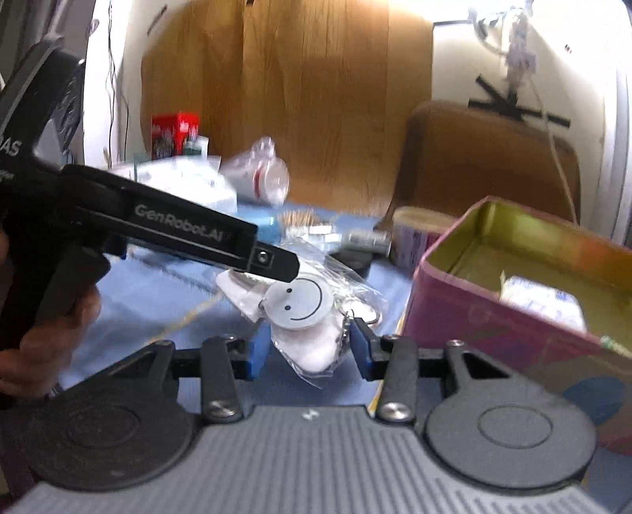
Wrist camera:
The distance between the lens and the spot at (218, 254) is 11.9 centimeters.
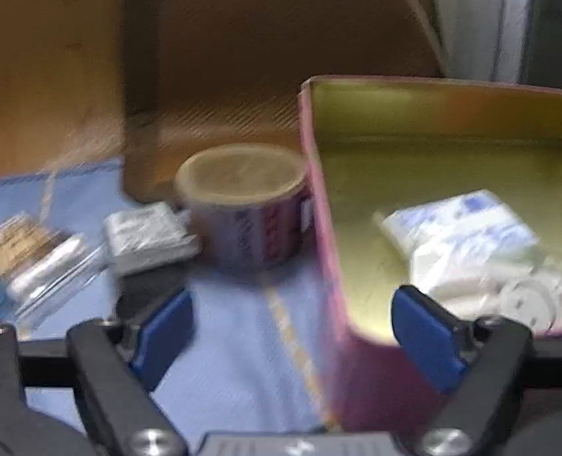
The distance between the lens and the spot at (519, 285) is 26.5 centimeters.
